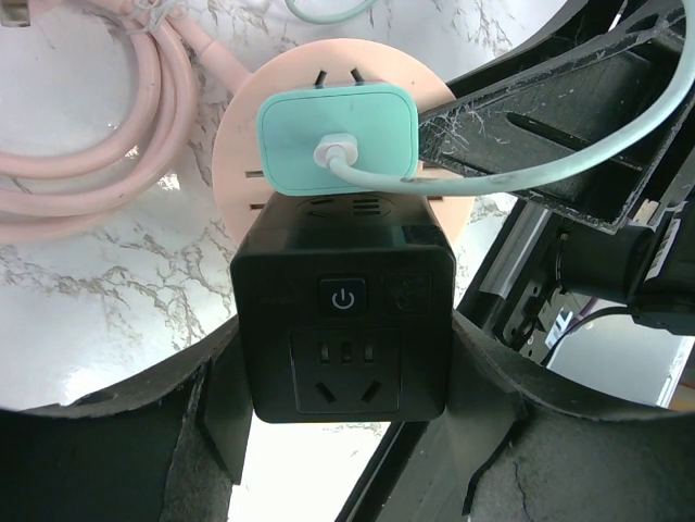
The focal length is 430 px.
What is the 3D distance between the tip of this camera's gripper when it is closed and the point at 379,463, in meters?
0.193

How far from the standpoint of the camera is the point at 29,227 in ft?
0.476

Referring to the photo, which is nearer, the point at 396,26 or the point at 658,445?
the point at 658,445

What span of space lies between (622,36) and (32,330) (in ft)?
0.733

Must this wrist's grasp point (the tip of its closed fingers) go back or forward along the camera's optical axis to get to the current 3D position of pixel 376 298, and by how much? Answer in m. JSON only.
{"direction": "back", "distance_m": 0.038}

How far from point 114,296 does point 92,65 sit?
85 mm

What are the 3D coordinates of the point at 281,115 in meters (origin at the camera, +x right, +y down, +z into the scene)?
(-0.022, -0.044, 0.128)

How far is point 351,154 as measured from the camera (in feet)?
0.417

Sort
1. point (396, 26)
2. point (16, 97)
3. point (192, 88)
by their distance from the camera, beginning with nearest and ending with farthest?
point (16, 97) < point (192, 88) < point (396, 26)

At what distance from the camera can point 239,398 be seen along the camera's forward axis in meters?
0.116

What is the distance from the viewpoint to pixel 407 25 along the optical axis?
231 millimetres

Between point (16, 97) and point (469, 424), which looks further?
point (16, 97)

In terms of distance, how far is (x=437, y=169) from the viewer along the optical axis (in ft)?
0.553

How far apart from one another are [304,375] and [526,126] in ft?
0.359

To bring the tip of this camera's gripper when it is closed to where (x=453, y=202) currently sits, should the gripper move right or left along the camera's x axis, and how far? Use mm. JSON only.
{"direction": "right", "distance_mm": 43}

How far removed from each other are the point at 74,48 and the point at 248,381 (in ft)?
0.419

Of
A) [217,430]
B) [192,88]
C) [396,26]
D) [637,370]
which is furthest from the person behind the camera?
[637,370]

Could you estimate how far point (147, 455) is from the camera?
6.6cm

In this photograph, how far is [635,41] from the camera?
0.131 metres

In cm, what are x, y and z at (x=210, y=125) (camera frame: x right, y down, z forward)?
(-6.0, -5.7, 17.7)

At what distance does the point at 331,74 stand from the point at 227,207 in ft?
0.209

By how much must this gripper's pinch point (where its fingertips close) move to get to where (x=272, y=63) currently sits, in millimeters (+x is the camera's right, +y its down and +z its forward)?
(-27, -89, 0)

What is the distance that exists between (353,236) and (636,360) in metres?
0.613

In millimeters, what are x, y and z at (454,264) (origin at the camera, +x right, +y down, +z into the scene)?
(26, 0, 109)

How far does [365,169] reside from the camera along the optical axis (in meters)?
0.133

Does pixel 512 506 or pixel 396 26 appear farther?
pixel 396 26

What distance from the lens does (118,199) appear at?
159 mm
